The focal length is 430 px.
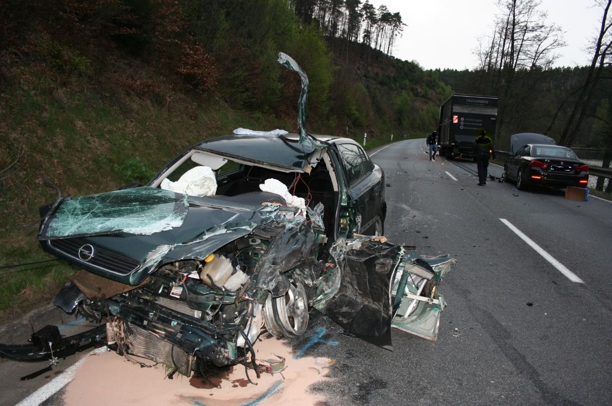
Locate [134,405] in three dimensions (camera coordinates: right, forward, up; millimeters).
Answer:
(-1146, 2859, -1353)

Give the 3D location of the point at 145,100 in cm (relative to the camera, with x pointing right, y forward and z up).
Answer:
(-494, 1312, 315)

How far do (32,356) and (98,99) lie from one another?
9.32 m

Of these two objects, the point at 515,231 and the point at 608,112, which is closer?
the point at 515,231

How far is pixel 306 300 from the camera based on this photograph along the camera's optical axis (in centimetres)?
355

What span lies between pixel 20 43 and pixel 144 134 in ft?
10.9

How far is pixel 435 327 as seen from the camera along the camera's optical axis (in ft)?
12.5

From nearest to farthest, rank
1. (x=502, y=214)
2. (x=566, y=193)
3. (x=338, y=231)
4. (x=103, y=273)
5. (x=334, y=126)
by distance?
(x=103, y=273)
(x=338, y=231)
(x=502, y=214)
(x=566, y=193)
(x=334, y=126)

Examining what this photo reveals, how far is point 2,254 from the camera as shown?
4883mm

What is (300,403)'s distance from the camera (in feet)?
9.68

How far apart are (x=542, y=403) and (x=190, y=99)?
15559mm

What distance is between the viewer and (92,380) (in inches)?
123

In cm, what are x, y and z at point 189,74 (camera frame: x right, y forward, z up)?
(-444, 1625, 488)

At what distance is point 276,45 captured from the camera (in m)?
24.5

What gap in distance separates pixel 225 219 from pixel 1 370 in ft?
6.66

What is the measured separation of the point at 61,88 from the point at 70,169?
2.81m

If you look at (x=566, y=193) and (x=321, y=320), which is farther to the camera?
(x=566, y=193)

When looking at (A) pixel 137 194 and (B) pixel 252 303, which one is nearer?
(B) pixel 252 303

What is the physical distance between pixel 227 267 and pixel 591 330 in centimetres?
365

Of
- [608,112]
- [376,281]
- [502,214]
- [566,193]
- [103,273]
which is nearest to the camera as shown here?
[103,273]

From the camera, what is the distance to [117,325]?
312cm

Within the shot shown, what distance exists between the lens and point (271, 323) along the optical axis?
3.39m

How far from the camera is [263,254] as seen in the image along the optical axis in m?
3.18
